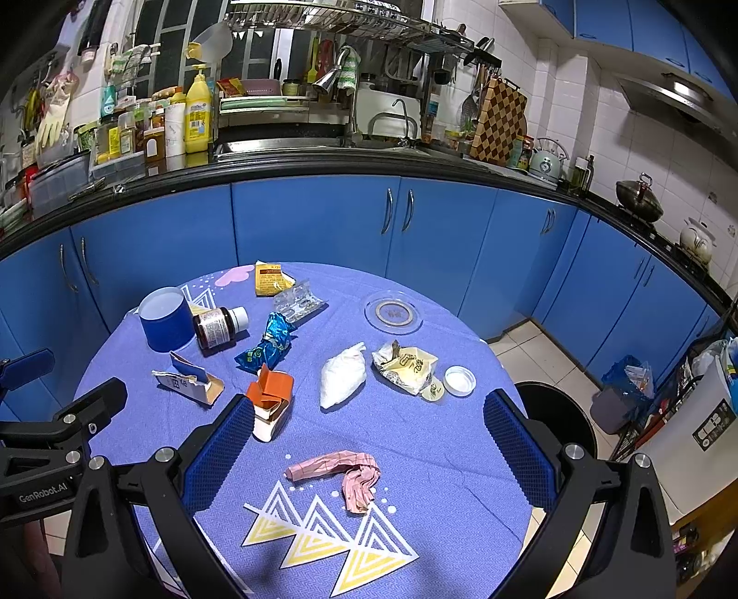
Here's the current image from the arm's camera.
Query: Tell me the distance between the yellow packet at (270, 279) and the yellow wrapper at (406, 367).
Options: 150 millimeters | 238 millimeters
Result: 238 millimeters
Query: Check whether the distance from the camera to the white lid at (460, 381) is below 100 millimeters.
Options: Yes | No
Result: No
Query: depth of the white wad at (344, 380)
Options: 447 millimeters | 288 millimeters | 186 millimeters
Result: 288 millimeters
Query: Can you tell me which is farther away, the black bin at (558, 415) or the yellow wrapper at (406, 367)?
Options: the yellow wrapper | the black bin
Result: the black bin
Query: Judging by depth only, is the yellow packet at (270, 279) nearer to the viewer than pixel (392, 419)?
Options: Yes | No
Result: No
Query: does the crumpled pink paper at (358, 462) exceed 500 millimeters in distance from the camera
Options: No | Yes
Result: No
